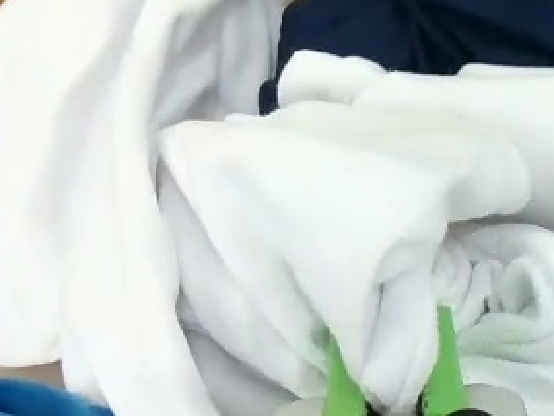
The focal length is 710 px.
[request] Taking the surface at x=374, y=358 as the closer one, how much farther is the surface at x=545, y=49?
[reply] Approximately 6.5 cm
[request] Estimate depth: the surface at x=360, y=356.
[reply] Approximately 12.8 cm
[request] Give the 3D distance separating the surface at x=374, y=358 and the surface at x=545, y=49.
[reply] Approximately 11.6 cm
